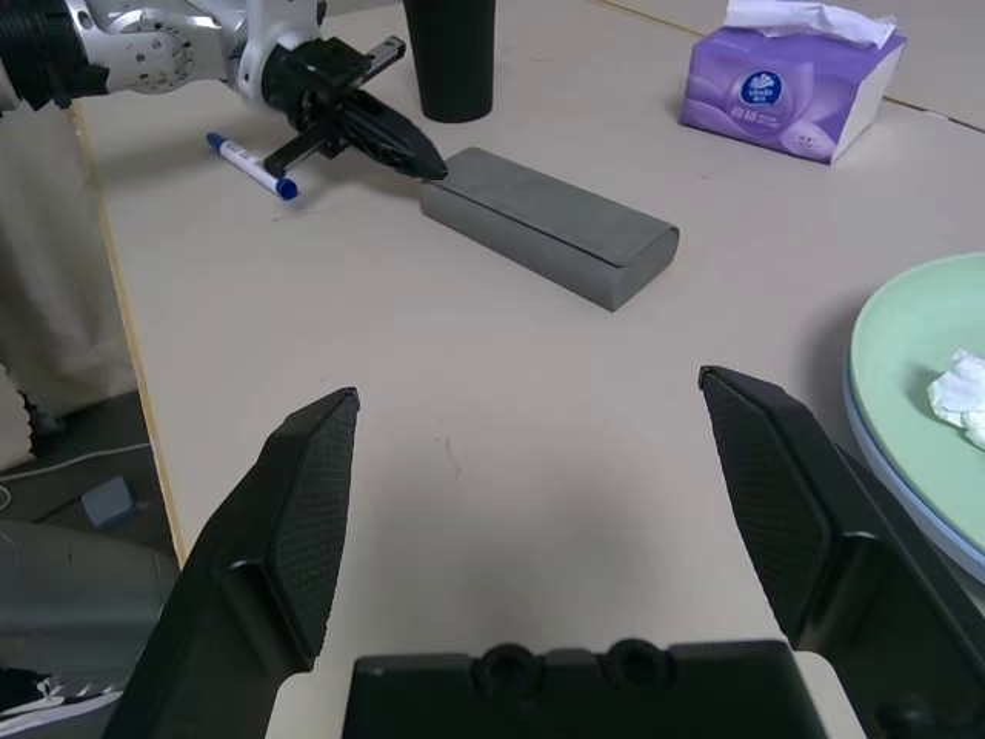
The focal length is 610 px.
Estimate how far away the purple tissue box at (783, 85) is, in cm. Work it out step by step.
Physical span ≈ 13.4 cm
Endpoints: (689, 69), (877, 102)
Span in pixels = √((877 - 689)² + (102 - 69)²) = 191 px
Distance = focal length × physical span / span in pixels = 610 × 13.4 / 191 = 42.8 cm
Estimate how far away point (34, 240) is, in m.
1.137
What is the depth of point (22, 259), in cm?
114.4
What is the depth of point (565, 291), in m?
0.338
